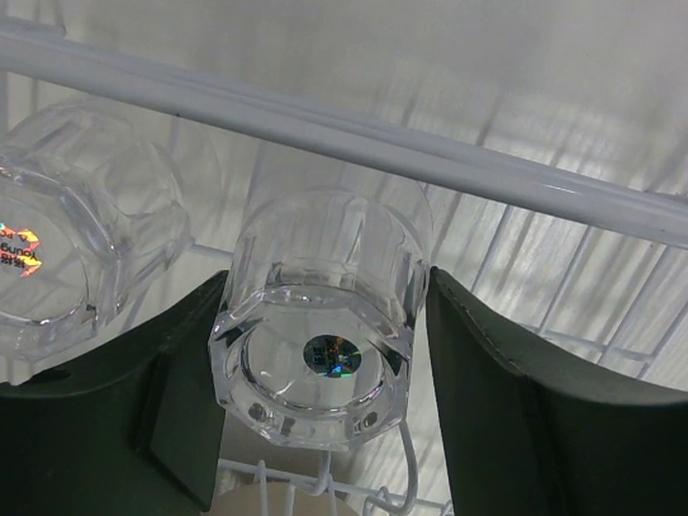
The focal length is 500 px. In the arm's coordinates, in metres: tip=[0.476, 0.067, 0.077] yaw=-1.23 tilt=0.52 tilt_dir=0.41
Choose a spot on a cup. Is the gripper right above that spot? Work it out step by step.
Cup: at (314, 330)
Where the gripper would land: (331, 283)
Offset right in the picture ~ -0.002 m
Offset up in the picture ~ 0.007 m (measured parallel to the ground, though from here the point appears below the landing spot)
Picture right, in the arm's axes = (cos(yaw), sin(yaw)) = (cos(-1.23), sin(-1.23)) = (0.334, -0.942)
Picture up, in the arm's axes = (-sin(yaw), cos(yaw)) = (0.942, 0.334)
Move = offset right * picture right + offset up * picture up = -0.002 * (0.334, -0.942) + 0.007 * (0.942, 0.334) = (0.006, 0.004) m
New position = tip + move = (0.476, 0.067) + (0.006, 0.004) = (0.482, 0.071) m
Length of the move = sqrt(0.006**2 + 0.004**2) = 0.007 m
Lined up (within 0.02 m)? 0.007 < 0.02, so yes
